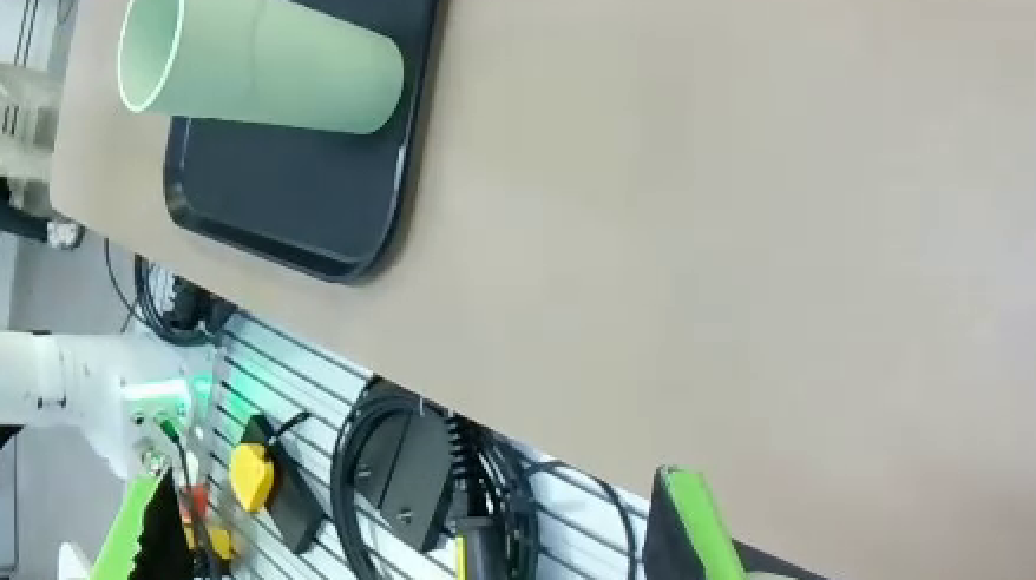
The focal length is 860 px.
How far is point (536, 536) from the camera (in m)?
0.607
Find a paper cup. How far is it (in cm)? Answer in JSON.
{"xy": [211, 45], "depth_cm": 43.1}
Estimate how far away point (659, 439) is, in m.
0.371
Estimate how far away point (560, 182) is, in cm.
42.9
